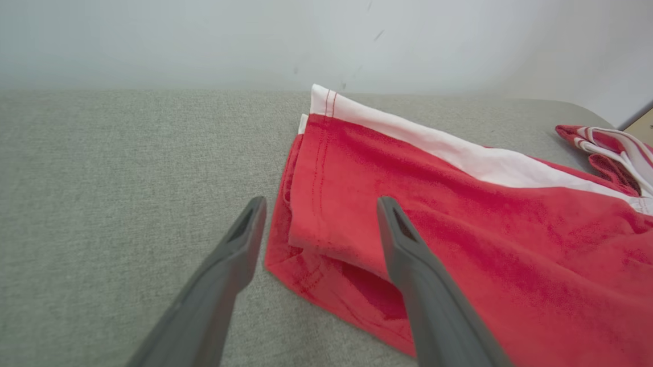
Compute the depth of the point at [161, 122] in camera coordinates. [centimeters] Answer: around 18.7 cm
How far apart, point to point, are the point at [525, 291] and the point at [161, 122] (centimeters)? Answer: around 24.6 cm
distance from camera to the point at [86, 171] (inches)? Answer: around 5.8 in
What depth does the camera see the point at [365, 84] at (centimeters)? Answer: around 46.1 cm
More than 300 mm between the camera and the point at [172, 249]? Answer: nope
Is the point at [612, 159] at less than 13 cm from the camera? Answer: nope
